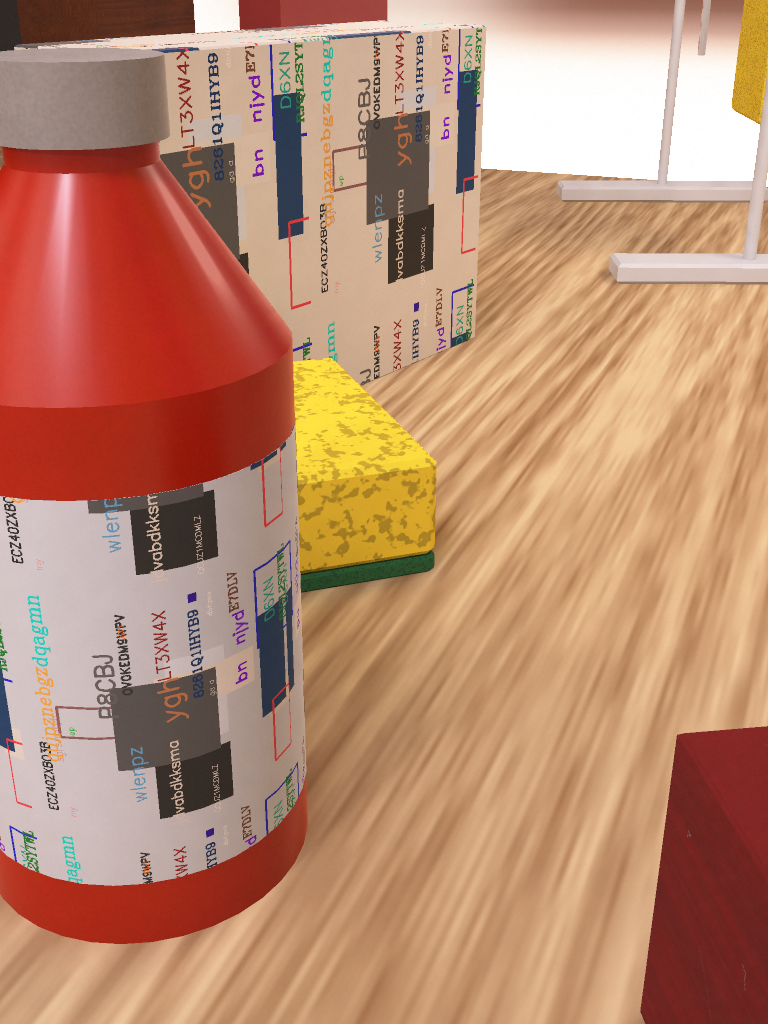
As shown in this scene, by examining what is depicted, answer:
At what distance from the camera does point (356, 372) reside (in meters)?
0.524

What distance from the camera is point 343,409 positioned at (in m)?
0.393

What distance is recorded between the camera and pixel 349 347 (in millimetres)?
515

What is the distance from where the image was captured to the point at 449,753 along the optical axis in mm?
287

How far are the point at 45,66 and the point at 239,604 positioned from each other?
0.308 ft

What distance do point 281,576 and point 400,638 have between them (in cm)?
11.9

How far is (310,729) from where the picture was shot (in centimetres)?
29.6

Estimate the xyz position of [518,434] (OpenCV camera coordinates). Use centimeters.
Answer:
(5.4, -3.1, 47.7)

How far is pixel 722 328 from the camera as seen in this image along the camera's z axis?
0.613 m

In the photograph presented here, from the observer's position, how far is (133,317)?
0.619 ft

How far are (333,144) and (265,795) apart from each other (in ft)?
1.023

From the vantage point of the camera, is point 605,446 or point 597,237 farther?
point 597,237

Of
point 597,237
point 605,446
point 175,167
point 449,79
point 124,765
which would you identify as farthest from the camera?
point 597,237

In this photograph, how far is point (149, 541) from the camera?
0.645 ft

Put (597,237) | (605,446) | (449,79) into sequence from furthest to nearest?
(597,237) > (449,79) > (605,446)

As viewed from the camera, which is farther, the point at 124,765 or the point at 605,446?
the point at 605,446

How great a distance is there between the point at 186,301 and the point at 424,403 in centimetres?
32.0

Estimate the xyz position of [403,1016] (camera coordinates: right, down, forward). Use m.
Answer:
(0.004, 0.092, 0.216)

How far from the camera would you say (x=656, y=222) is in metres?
0.852

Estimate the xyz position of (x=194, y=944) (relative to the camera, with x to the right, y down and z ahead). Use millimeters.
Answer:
(-37, 85, 232)

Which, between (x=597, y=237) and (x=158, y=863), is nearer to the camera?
(x=158, y=863)

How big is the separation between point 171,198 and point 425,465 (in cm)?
16.8

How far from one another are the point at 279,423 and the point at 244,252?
0.830ft
